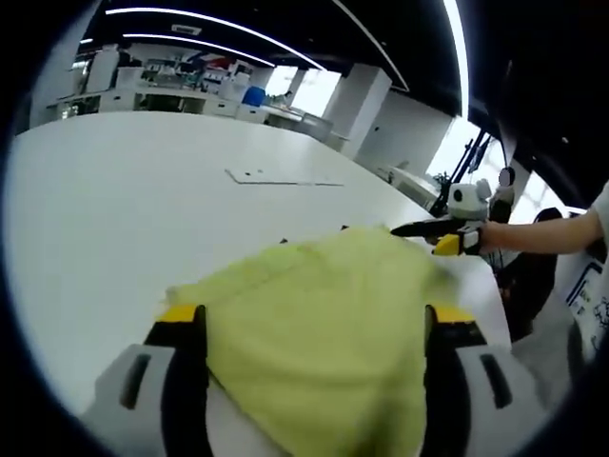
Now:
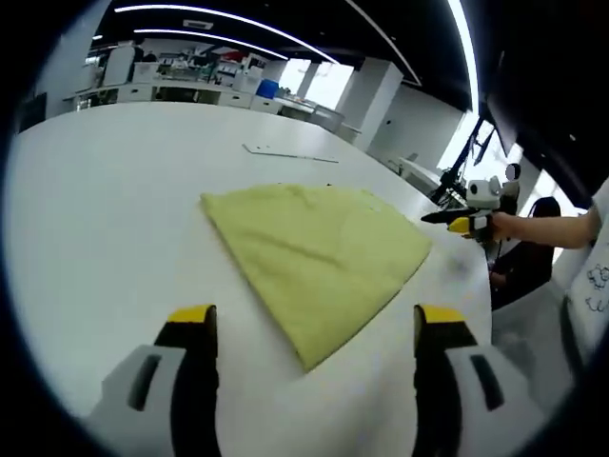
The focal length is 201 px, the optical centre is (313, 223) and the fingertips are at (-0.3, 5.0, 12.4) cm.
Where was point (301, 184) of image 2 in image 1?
[313, 237]
